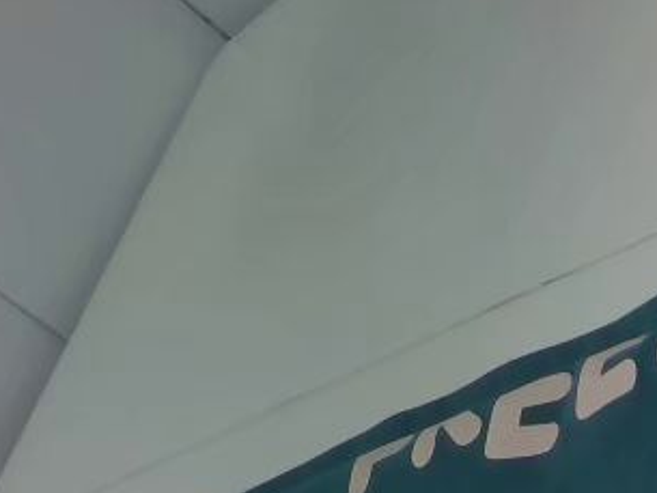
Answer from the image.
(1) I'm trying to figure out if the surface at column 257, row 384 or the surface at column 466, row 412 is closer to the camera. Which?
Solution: The surface at column 466, row 412.
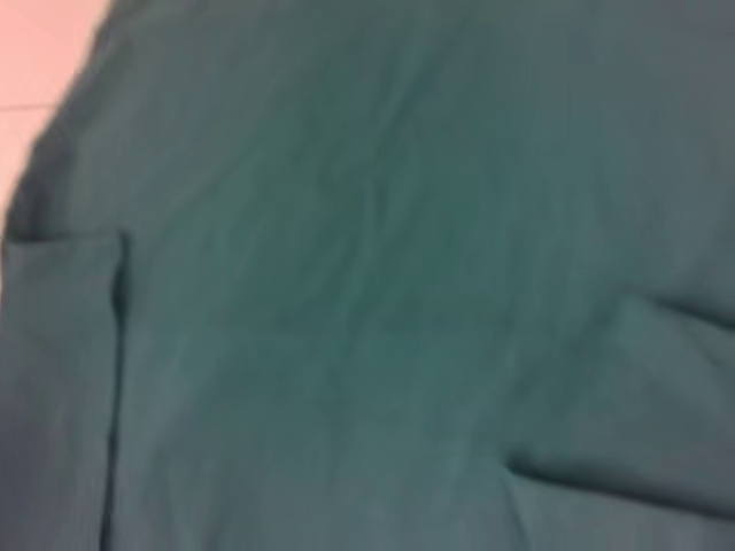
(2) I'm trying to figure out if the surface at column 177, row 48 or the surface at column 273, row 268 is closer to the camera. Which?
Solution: The surface at column 273, row 268.
